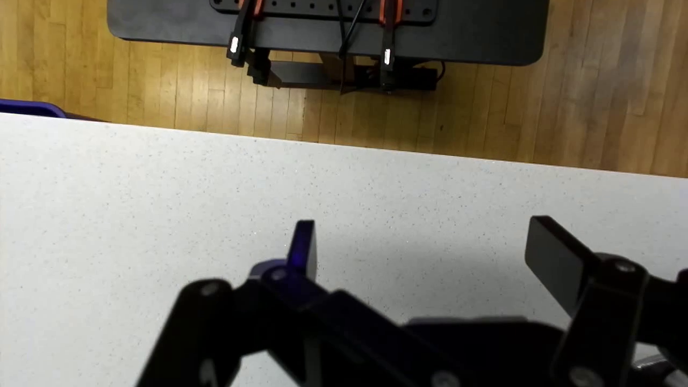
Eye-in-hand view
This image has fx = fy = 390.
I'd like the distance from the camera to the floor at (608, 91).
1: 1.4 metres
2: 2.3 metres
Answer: 1: 1.4 metres
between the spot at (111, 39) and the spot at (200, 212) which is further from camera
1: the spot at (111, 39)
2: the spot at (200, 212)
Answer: 1: the spot at (111, 39)
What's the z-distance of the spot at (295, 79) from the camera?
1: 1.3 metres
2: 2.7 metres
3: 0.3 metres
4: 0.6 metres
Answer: 1: 1.3 metres
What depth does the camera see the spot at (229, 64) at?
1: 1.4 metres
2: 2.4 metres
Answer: 1: 1.4 metres
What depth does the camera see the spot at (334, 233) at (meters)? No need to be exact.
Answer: 0.6 metres
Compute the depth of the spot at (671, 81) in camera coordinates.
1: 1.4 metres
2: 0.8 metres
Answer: 1: 1.4 metres
